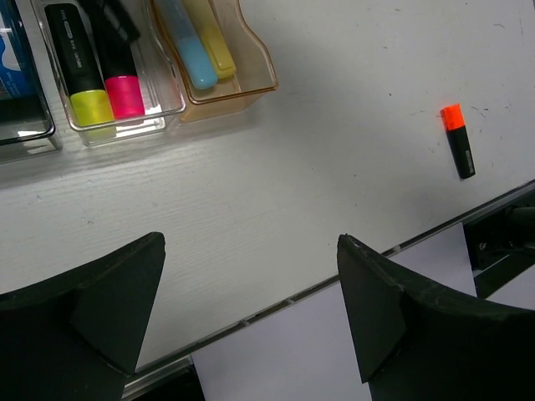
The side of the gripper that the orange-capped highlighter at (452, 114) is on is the right.
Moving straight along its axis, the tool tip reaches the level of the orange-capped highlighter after 0.30 metres.
